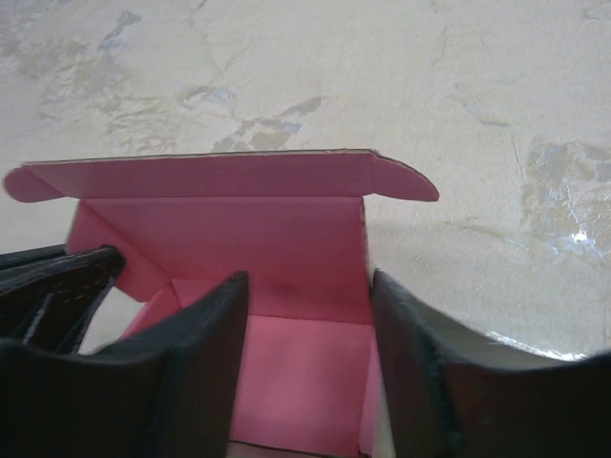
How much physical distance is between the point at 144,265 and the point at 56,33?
0.364m

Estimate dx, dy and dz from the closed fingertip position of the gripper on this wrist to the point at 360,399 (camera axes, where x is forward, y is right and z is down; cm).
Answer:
(3.8, 2.5, 6.5)

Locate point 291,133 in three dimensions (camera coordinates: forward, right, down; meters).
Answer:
(0.275, -0.016, -0.075)

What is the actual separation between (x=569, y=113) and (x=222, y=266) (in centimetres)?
23.6

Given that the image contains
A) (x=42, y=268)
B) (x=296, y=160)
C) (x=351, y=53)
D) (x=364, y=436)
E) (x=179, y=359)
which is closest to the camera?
(x=179, y=359)

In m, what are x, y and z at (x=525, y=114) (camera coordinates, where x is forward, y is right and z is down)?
(0.244, 0.140, -0.079)

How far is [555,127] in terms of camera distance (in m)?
0.236

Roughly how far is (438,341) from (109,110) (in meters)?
0.348

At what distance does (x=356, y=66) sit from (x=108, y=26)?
0.906 feet

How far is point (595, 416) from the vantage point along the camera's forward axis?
0.032m

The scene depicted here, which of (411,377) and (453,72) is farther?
(453,72)

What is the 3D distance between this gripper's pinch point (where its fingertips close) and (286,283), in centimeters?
3.6

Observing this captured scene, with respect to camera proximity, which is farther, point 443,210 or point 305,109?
point 305,109

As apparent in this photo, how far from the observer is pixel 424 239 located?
22.2 cm

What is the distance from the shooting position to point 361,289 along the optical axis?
0.582 feet

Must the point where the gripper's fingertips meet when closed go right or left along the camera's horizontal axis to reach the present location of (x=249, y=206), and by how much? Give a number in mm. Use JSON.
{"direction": "left", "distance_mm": 22}

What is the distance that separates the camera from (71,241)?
0.507ft

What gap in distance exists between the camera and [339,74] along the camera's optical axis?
291mm

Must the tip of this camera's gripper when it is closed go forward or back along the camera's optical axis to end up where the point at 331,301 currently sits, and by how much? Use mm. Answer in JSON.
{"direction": "forward", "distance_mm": 40}

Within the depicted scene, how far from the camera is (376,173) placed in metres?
0.118

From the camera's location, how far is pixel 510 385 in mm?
44

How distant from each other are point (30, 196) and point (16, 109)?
0.284 m

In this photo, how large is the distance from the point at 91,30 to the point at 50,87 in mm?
80

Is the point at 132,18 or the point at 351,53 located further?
the point at 132,18

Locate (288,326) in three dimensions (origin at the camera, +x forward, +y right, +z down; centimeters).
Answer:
(21.2, -1.4, 5.2)

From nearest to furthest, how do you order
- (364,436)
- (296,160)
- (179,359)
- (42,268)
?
(179,359), (296,160), (42,268), (364,436)

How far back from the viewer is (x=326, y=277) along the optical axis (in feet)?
0.564
